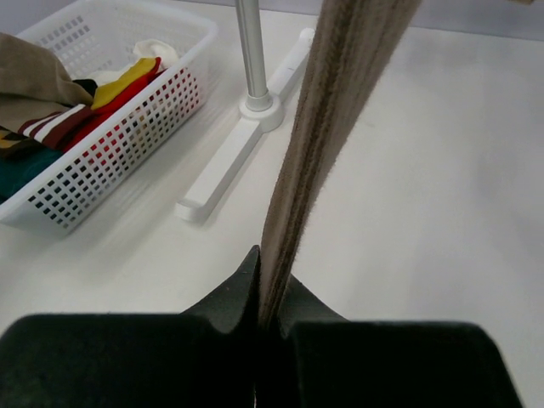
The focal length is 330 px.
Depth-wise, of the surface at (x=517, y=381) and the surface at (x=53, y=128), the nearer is the surface at (x=517, y=381).
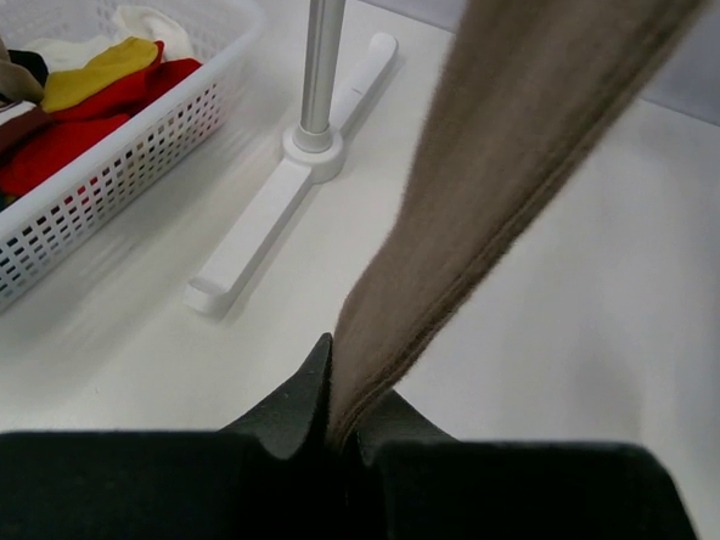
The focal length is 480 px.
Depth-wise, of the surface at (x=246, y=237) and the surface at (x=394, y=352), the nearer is the surface at (x=394, y=352).
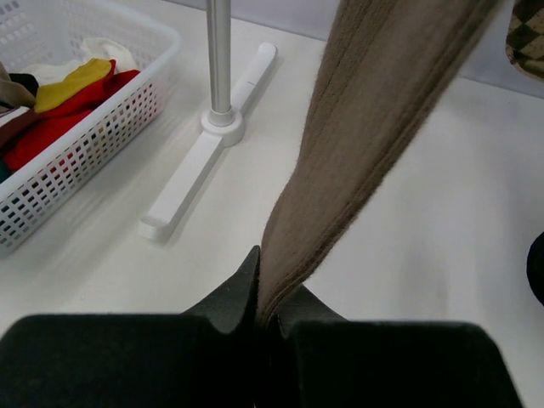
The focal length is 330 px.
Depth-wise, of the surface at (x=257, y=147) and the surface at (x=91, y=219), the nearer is the surface at (x=91, y=219).
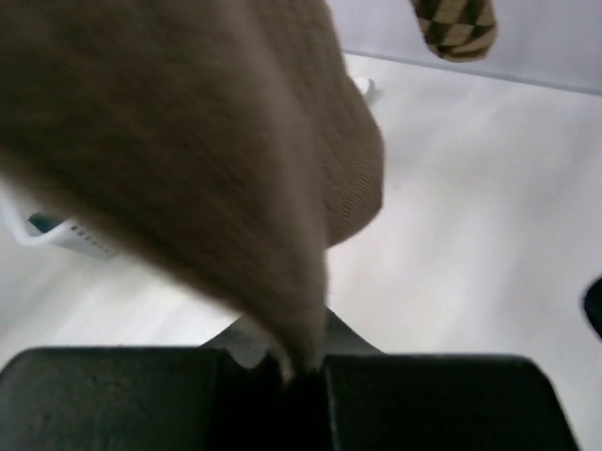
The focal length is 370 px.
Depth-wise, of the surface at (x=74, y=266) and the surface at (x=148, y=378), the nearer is the surface at (x=148, y=378).
